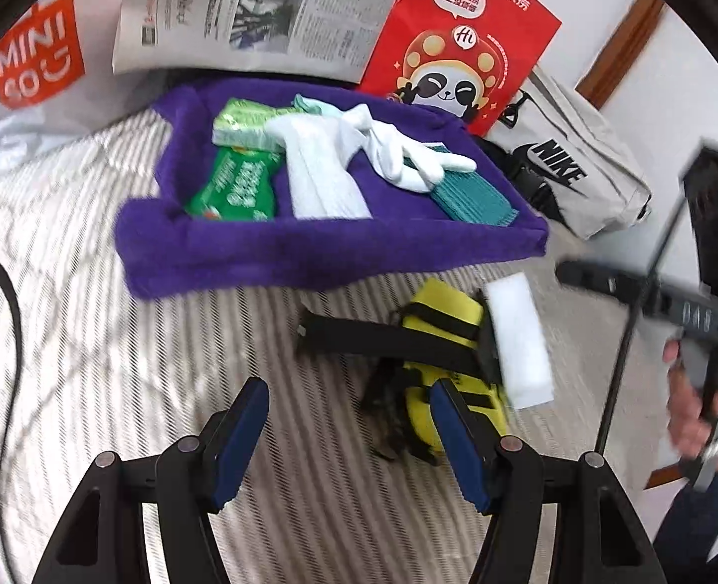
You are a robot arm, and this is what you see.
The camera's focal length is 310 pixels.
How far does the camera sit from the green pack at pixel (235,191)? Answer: 17.7 cm
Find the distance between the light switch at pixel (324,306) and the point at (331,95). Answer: I'd need a view that shows the light switch, and this one doesn't.
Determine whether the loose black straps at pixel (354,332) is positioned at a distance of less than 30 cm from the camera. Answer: yes
